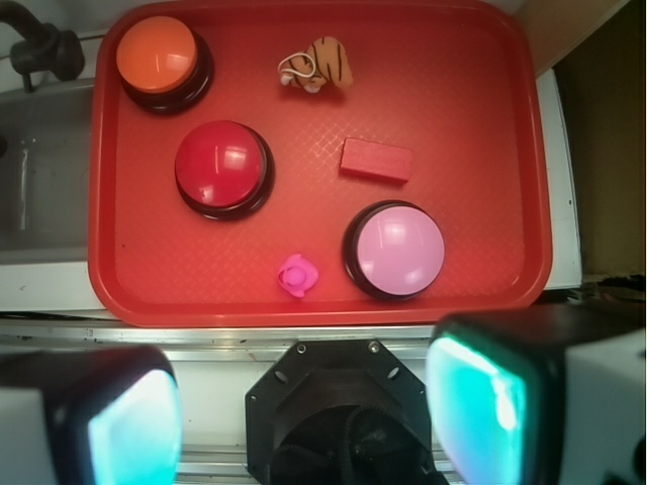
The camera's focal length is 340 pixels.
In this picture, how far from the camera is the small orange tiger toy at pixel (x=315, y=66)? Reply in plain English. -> In camera coordinates, the small orange tiger toy at pixel (x=315, y=66) has a depth of 10.3 inches.
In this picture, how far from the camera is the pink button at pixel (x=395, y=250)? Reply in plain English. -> In camera coordinates, the pink button at pixel (x=395, y=250) has a depth of 10.2 inches.
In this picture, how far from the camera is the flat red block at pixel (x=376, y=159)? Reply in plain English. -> In camera coordinates, the flat red block at pixel (x=376, y=159) has a depth of 11.2 inches.
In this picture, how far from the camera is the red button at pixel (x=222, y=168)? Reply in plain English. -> In camera coordinates, the red button at pixel (x=222, y=168) has a depth of 10.3 inches.
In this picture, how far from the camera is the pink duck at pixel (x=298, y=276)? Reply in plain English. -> In camera coordinates, the pink duck at pixel (x=298, y=276) has a depth of 10.9 inches.
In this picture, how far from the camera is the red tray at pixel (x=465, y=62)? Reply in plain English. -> In camera coordinates, the red tray at pixel (x=465, y=62) has a depth of 11.9 inches.
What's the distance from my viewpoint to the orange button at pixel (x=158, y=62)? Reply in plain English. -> The orange button at pixel (x=158, y=62) is at a depth of 10.4 inches.
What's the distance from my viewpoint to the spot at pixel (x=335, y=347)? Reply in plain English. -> The spot at pixel (x=335, y=347) has a depth from the camera of 10.7 inches.
